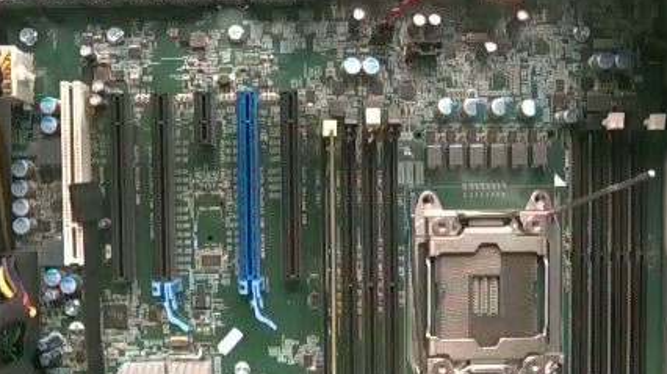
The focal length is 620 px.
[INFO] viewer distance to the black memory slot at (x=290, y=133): 295 mm
